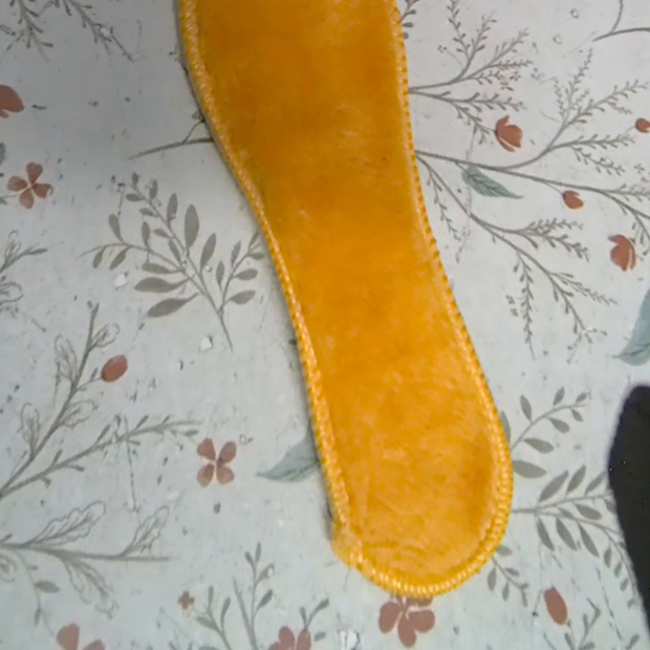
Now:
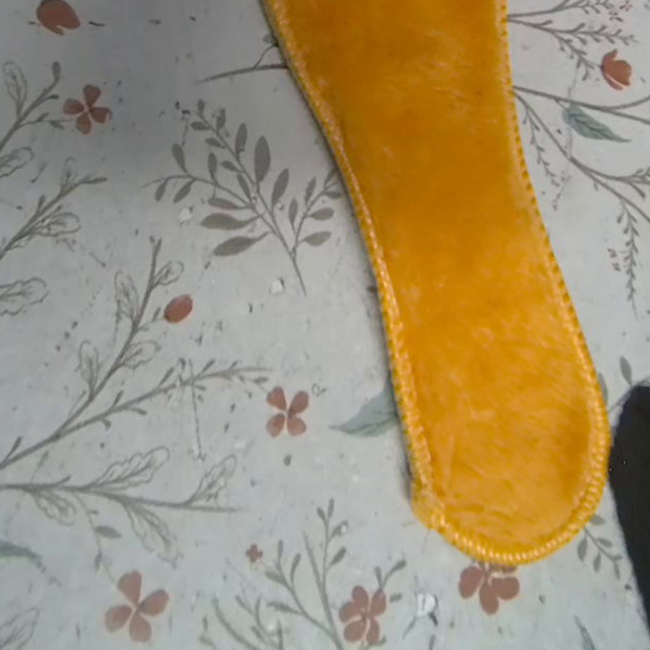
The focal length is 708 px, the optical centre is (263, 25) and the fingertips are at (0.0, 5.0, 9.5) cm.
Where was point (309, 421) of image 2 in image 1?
[237, 470]
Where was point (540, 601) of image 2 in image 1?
[454, 631]
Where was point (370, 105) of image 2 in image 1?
[287, 172]
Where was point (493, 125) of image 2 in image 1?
[398, 186]
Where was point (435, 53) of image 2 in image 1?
[345, 124]
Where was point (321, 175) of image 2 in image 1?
[245, 238]
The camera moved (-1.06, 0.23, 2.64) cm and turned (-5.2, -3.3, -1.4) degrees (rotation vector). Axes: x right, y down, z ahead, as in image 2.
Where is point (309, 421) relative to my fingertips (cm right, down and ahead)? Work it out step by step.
Match in image 1: (237, 470)
Lens distortion: small
Corrected for the turn = (237, 470) rotated by (5.2, 3.3, 1.4) degrees = (269, 384)
Disparity in x = 269 - 309 = -40 px
Pixels from centre = 269 - 263 = 6 px
Depth = (focal length · move right - pixels from centre · move ahead) / disparity = (708 · (-1.06) - 6 · 2.64) / (-40) = (-750.48 - 15.84) / (-40) = -766.32 / (-40) = 19.2 cm
Right of the camera ≈ 1.3 cm
Down from the camera ≈ 10.1 cm
From the fingertips = (right, down, depth) - fingertips = (1.3, 10.1, 19.2) - (0.0, 5.0, 9.5) = (1.3, 5.1, 9.7) cm
Between the fingers? no
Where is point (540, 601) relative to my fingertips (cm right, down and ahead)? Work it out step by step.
Match in image 1: (454, 631)
Lens distortion: small
Corrected for the turn = (454, 631) rotated by (5.2, 3.3, 1.4) degrees = (470, 540)
Disparity in x = 470 - 540 = -70 px
Pixels from centre = 470 - 263 = 207 px
Depth = (focal length · move right - pixels from centre · move ahead) / disparity = (708 · (-1.06) - 207 · 2.64) / (-70) = (-750.48 - 546.48) / (-70) = -1296.96 / (-70) = 18.5 cm
Right of the camera ≈ 7.3 cm
Down from the camera ≈ 14.1 cm
From the fingertips = (right, down, depth) - fingertips = (7.3, 14.1, 18.5) - (0.0, 5.0, 9.5) = (7.3, 9.1, 9.0) cm
Between the fingers? no
